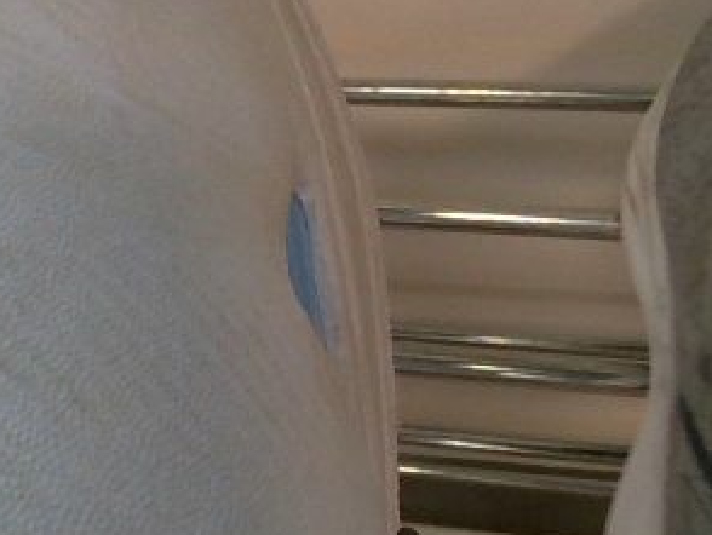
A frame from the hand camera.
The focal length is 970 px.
Query: From the camera's point of view, is the point at column 153, row 434 or the point at column 567, row 6 farther away?
Result: the point at column 567, row 6
Query: please estimate depth for the point at column 49, row 436
Roughly is fine.
Result: 59 millimeters
Query: How distant is the point at column 122, row 144 from the point at column 567, row 6? Roughly is fine.
Result: 305 millimeters
Query: Please give distance of the point at column 20, row 100 from the point at column 153, row 434. Roughly is fine.
Result: 27 millimeters
Query: Is distance camera to the point at column 122, row 144 smaller than 100 millimeters?
Result: yep
Query: What's the distance to the point at column 20, row 100 from the camera position? Roughly is fine.
Result: 70 millimeters
